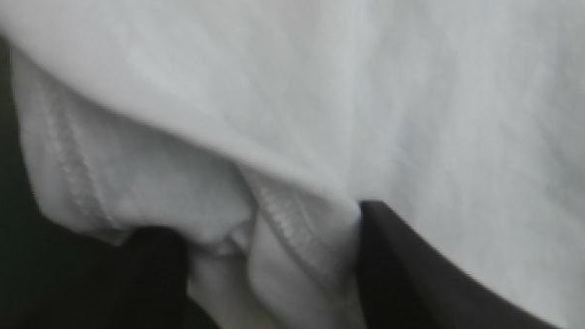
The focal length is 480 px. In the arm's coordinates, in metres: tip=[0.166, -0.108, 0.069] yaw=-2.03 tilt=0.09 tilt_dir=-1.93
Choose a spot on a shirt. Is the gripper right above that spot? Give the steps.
Shirt: at (280, 223)
Spot straight below the gripper: (273, 237)
Offset right in the image ≈ 0.000 m
Offset up in the image ≈ 0.010 m
Image right, in the arm's axes = (cos(yaw), sin(yaw)) = (cos(-2.03), sin(-2.03)) = (-0.443, -0.896)
Image up, in the arm's axes = (-sin(yaw), cos(yaw)) = (0.896, -0.443)
Move = offset right · image right + offset up · image up = 0.000 · (-0.443, -0.896) + 0.010 · (0.896, -0.443) = (0.009, -0.004) m
New position = tip + move = (0.166, -0.108) + (0.009, -0.004) = (0.175, -0.112) m
Length of the move = √(0.009² + (-0.004)²) = 0.010 m
Lined up (within 0.02 m)? 0.010 < 0.02, so yes
